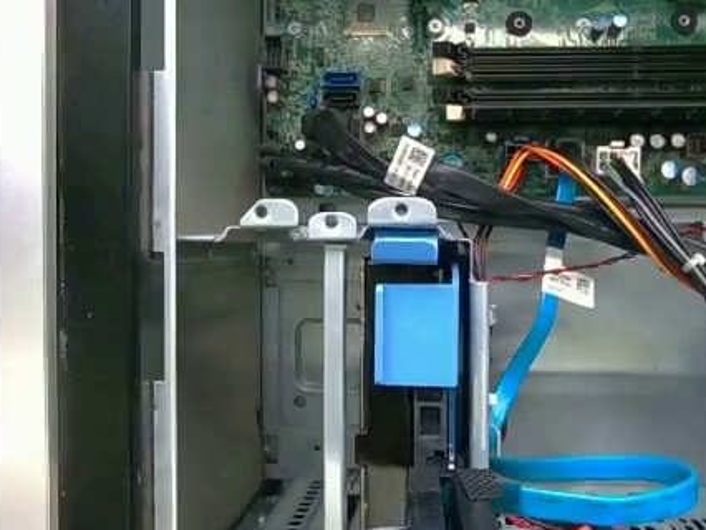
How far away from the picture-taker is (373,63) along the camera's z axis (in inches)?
12.04

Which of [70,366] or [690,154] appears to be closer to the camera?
[70,366]

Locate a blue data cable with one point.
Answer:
(595, 477)

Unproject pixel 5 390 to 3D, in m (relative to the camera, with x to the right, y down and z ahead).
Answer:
(-0.182, 0.066, 0.362)

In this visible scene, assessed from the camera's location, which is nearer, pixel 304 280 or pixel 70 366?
pixel 70 366

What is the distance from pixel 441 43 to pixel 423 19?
2.5 cm

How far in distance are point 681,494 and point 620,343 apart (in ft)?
0.51

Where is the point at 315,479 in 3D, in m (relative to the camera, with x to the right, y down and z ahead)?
(-0.017, 0.101, 0.316)

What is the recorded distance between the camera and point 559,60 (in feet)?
0.94

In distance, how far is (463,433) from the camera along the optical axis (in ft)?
0.58

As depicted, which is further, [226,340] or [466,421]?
[226,340]

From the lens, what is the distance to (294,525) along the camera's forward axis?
10.48 inches

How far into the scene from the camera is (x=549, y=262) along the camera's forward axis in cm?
25.2

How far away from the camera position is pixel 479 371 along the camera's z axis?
6.91 inches

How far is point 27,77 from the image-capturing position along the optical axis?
0.35m

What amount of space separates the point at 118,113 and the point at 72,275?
1.58 inches

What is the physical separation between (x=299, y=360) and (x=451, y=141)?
13.0 centimetres

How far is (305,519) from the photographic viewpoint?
0.27m
